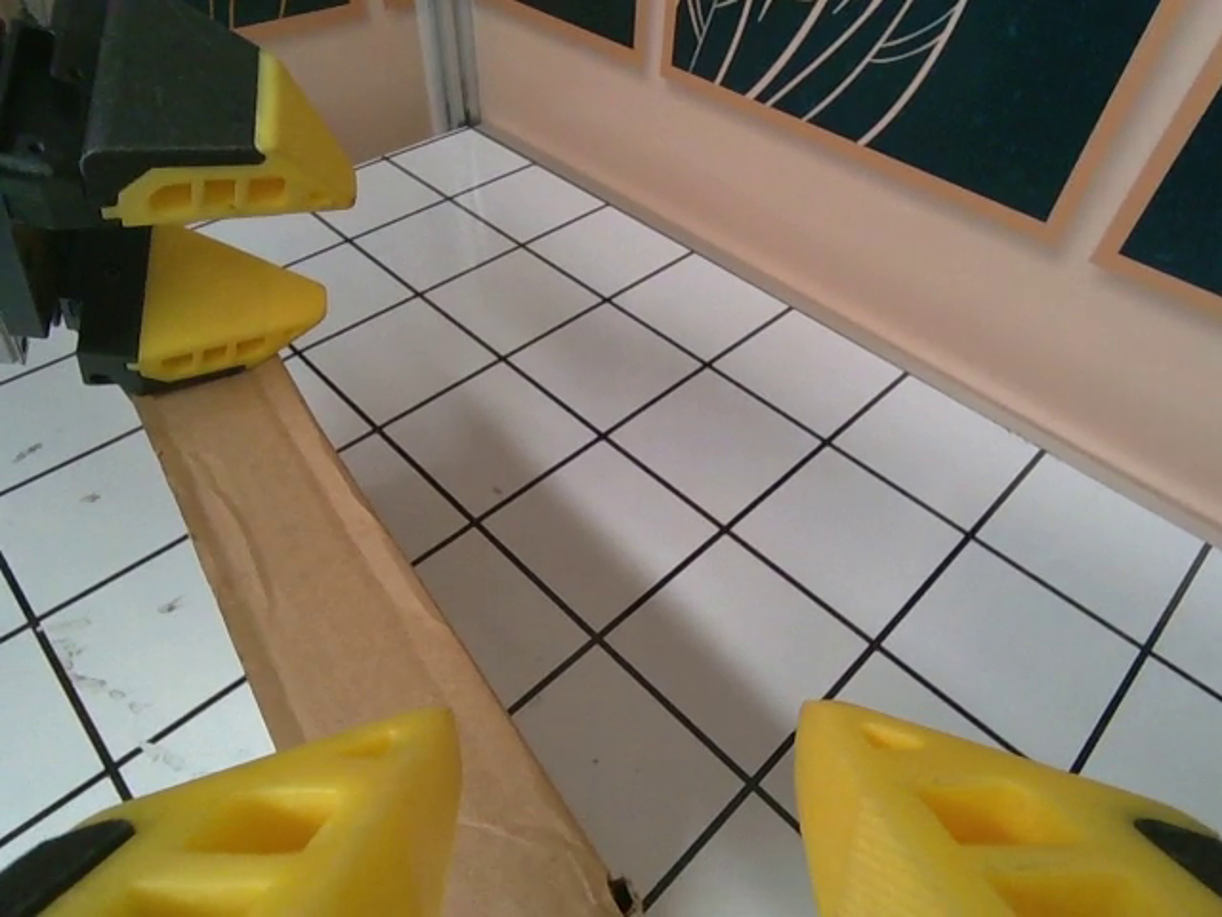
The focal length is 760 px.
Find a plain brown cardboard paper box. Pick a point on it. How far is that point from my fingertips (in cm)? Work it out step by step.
Where the fingertips would meet: at (627, 744), depth: about 9.3 cm
Plain brown cardboard paper box: at (346, 644), depth: about 20.4 cm
Ahead = object depth - fingertip depth = 20.4 - 9.3 = 11.1 cm
Right of the fingertips: about -7.4 cm
Down from the fingertips: about 1.4 cm
Total distance = sqrt(ahead^2 + right^2 + down^2) = sqrt(11.1^2 + (-7.4)^2 + 1.4^2) = 13.4 cm
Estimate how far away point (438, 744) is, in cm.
8.4
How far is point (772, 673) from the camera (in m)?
0.370
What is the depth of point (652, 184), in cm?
66.5
